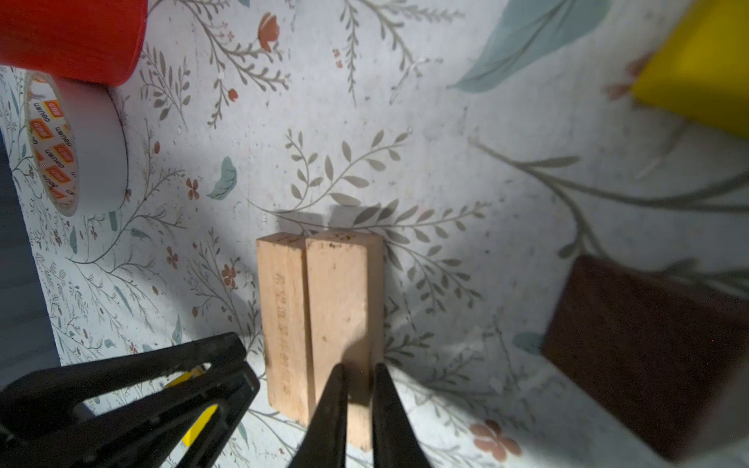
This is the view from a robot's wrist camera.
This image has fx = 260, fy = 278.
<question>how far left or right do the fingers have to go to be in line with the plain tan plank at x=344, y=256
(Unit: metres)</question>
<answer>0.004 m left.</answer>
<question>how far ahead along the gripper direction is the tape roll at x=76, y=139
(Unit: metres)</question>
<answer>0.100 m.</answer>
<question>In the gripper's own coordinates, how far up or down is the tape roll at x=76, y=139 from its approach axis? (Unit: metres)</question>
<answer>0.063 m up.</answer>
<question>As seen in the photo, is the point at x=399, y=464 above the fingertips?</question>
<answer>No.</answer>
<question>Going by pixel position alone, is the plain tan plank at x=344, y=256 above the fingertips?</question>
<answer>Yes.</answer>
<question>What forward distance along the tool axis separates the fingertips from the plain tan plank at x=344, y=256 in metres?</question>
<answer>0.011 m.</answer>
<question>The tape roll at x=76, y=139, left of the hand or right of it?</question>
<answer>Left.</answer>
